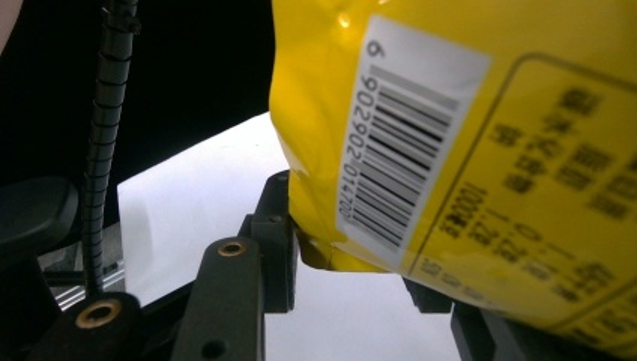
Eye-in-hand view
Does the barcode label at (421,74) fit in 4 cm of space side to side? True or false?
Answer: true
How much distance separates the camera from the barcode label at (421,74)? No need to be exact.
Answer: 4 cm
